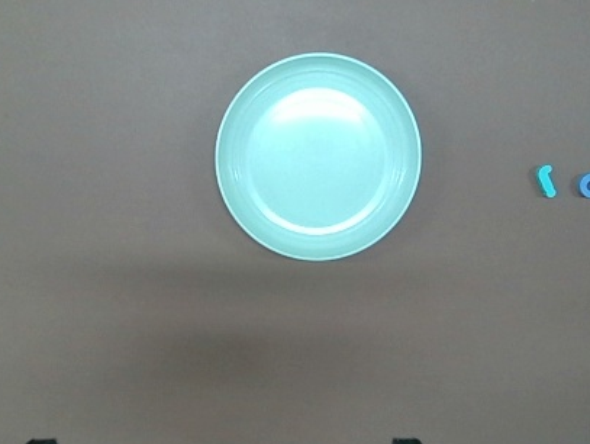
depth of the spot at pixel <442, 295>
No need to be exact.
59 cm
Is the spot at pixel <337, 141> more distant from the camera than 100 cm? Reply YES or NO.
NO
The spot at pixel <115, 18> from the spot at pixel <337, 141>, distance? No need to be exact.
25 cm
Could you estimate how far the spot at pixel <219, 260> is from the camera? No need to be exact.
58 cm
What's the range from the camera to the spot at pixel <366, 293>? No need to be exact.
59 cm
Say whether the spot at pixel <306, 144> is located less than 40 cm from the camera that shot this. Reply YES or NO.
NO
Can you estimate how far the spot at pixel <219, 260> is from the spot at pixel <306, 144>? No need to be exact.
15 cm
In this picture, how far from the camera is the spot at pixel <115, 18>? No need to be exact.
54 cm
